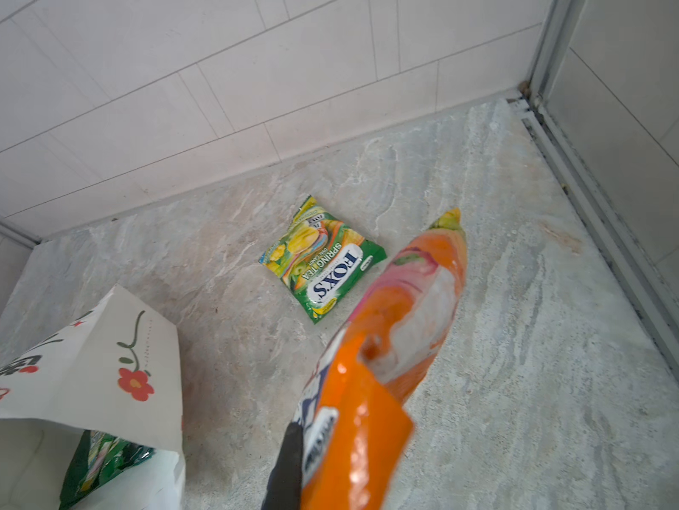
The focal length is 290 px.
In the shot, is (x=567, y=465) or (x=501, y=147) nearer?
(x=567, y=465)

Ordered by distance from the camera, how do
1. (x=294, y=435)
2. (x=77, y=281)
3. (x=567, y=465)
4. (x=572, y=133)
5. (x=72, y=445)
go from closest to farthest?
(x=294, y=435), (x=567, y=465), (x=72, y=445), (x=572, y=133), (x=77, y=281)

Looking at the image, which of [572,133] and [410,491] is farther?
[572,133]

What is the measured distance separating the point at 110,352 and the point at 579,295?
0.512 meters

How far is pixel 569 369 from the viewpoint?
0.318m

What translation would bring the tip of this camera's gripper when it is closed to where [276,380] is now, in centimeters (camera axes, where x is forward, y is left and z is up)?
(28.1, 7.5, -10.4)

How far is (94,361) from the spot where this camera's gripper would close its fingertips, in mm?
266

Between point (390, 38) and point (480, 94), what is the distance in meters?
0.189

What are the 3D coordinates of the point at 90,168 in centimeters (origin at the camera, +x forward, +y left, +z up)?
(54.3, 51.7, 16.9)

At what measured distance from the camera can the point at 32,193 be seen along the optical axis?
1.903 feet

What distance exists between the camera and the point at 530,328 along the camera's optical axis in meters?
0.344

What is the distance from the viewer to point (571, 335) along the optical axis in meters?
0.333

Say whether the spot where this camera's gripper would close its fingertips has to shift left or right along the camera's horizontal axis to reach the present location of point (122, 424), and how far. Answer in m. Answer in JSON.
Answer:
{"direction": "left", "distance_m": 0.169}

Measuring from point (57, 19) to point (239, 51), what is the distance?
9.37 inches

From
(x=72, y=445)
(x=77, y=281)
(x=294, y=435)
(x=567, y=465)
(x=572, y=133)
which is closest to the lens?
(x=294, y=435)

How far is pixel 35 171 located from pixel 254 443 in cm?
68.8

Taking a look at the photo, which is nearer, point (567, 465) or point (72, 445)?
point (567, 465)

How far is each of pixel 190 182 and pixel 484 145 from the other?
1.839ft

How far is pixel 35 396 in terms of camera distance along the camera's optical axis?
179 mm

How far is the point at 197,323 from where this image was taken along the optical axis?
0.441m

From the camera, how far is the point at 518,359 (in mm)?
330

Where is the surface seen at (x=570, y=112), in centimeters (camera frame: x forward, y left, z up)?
(45.7, -31.9, 18.4)

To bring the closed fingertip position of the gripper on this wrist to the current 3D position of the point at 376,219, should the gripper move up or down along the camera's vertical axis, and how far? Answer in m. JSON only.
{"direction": "up", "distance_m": 0.105}

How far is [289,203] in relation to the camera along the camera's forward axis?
520 millimetres

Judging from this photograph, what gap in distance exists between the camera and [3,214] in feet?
2.024

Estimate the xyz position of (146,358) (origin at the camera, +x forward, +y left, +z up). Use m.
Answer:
(0.300, 0.225, -0.112)

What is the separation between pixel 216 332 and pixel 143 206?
40.8cm
